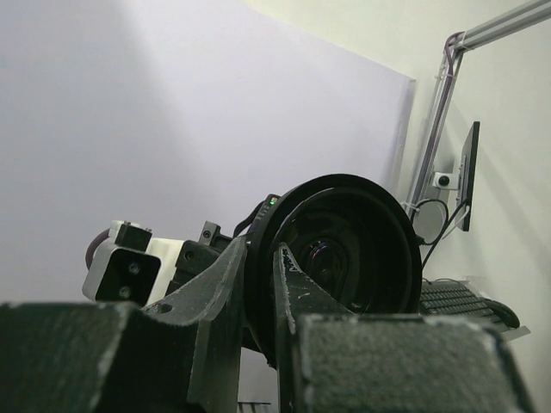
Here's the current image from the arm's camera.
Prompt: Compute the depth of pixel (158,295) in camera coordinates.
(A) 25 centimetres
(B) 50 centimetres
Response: A

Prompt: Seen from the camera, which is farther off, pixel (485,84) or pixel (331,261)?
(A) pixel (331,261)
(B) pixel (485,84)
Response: B

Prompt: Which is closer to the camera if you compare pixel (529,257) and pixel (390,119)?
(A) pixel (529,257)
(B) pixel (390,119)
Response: B

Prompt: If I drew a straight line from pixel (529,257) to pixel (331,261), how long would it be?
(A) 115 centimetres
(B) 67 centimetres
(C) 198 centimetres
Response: A

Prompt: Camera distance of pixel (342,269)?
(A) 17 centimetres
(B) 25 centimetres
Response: A

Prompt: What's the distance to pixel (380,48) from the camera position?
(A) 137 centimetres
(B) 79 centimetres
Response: B

